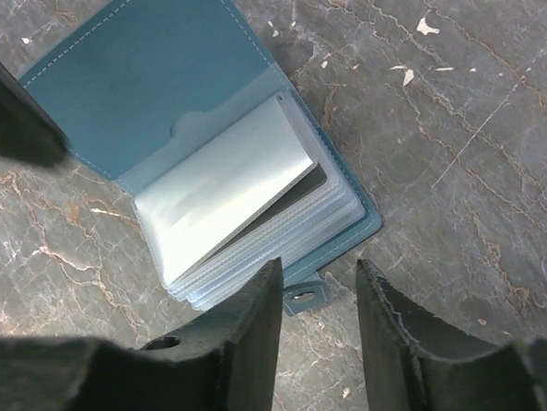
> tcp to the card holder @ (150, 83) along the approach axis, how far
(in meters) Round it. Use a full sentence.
Along the gripper's pointing direction, the card holder @ (150, 83) lies ahead of the fingertips by 0.07 meters.
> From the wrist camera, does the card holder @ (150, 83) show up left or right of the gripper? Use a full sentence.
Aligning the TCP with the card holder @ (150, 83) requires a shift to the left.
